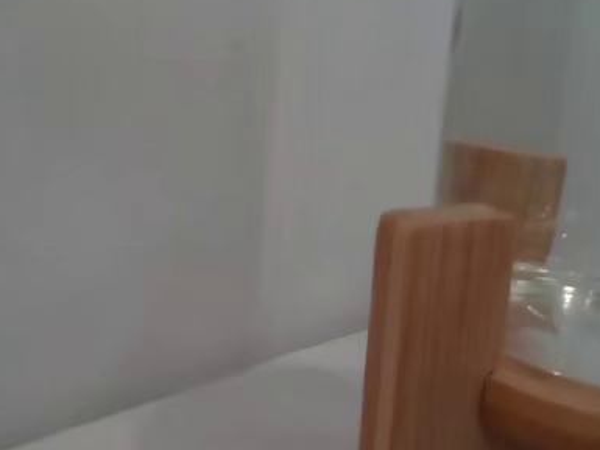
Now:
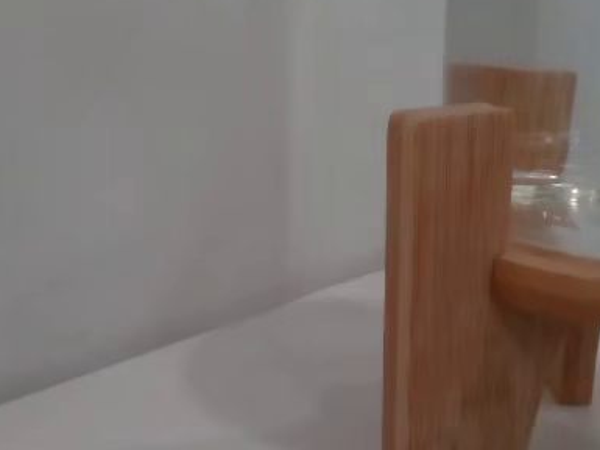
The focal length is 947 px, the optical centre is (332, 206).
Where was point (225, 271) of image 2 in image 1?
[189, 334]
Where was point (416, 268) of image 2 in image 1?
[400, 388]
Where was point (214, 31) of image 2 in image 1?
[194, 83]
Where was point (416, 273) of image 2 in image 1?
[400, 393]
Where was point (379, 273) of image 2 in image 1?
[351, 339]
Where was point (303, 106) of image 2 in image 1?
[283, 163]
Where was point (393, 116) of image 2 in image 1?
[384, 216]
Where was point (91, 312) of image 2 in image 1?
[41, 375]
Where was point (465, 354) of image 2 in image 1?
out of view
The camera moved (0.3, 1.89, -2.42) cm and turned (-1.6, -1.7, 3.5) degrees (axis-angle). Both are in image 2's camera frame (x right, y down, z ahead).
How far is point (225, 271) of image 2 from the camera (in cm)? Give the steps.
In image 1: (189, 334)
Lens distortion: small
Corrected for the turn = (189, 334) rotated by (1.6, 1.7, -3.5) degrees = (225, 314)
Shift in y = 314 - 271 = 43 px
Pixels from centre = 314 - 206 = 108 px
Depth = (focal length × move down - pixels from centre × move ahead) / shift = (947 × 1.89 - 108 × (-2.42)) / 43 = (1789.83 - (-261.36)) / 43 = 2051.19 / 43 = 47.7 cm
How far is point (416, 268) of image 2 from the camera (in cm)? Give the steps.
In image 1: (400, 388)
Lens distortion: small
Corrected for the turn = (400, 388) rotated by (1.6, 1.7, -3.5) degrees = (438, 356)
Shift in y = 356 - 268 = 88 px
Pixels from centre = 356 - 206 = 150 px
Depth = (focal length × move down - pixels from centre × move ahead) / shift = (947 × 1.89 - 150 × (-2.42)) / 88 = (1789.83 - (-363)) / 88 = 2152.83 / 88 = 24.5 cm
